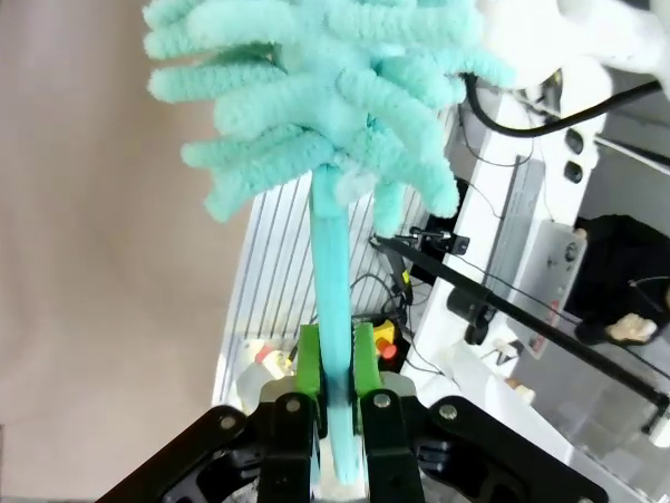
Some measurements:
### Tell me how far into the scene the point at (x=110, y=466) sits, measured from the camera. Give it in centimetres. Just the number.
60.2

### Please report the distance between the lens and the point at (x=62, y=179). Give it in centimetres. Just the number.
42.2

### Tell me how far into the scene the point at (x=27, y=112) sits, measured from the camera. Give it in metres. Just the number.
0.366

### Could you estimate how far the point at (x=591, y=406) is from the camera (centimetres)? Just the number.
200.7

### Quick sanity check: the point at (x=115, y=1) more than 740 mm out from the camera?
no

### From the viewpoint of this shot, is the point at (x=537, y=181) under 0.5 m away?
no

